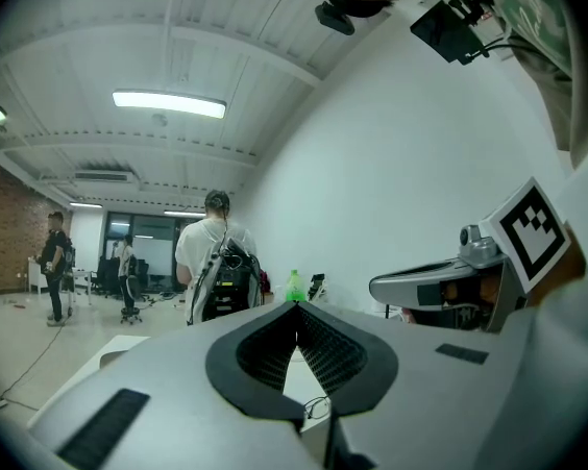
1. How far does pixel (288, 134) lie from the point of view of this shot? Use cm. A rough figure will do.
170
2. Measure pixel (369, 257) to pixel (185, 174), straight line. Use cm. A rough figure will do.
368
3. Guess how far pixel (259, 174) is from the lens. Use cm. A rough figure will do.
249
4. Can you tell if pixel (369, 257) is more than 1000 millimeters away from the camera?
Nope.
